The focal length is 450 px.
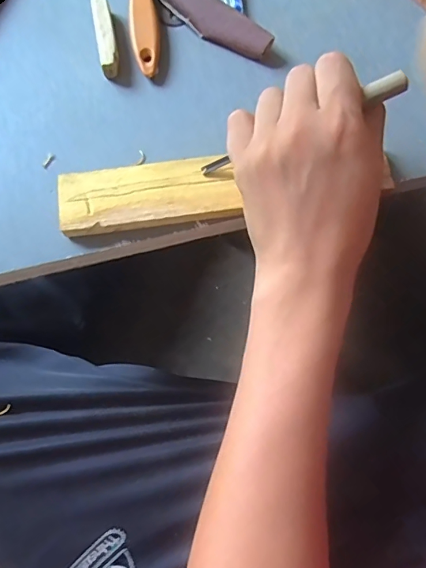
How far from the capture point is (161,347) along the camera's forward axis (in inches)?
20.29

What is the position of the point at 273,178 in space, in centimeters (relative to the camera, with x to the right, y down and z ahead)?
(3.4, -5.9, 24.7)

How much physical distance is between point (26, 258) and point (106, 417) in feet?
0.436

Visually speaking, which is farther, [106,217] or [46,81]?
[46,81]

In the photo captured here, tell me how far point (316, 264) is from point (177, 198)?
3.96 inches

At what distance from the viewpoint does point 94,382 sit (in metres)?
0.369

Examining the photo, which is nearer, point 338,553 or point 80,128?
point 338,553

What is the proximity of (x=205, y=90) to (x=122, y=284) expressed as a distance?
24.8cm

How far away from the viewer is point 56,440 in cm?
32.9

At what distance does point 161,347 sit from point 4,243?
0.255 metres

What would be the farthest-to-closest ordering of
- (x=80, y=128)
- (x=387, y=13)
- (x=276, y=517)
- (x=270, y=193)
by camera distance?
1. (x=387, y=13)
2. (x=80, y=128)
3. (x=270, y=193)
4. (x=276, y=517)

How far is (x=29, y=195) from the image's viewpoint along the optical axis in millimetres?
305

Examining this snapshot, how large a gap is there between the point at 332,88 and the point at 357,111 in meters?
0.019

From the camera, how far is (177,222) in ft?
0.944

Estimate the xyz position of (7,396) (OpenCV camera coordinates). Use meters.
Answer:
(-0.157, 0.085, 0.341)

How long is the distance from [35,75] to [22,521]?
1.083 feet

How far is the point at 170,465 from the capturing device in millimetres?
324

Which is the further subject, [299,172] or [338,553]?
[338,553]

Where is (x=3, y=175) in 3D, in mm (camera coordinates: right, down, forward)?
(-145, -75, 309)

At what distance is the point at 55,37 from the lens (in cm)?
35.0

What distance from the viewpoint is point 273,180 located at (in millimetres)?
247

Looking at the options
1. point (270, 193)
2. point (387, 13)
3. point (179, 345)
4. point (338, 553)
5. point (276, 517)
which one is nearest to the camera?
point (276, 517)

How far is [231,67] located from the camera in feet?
1.103
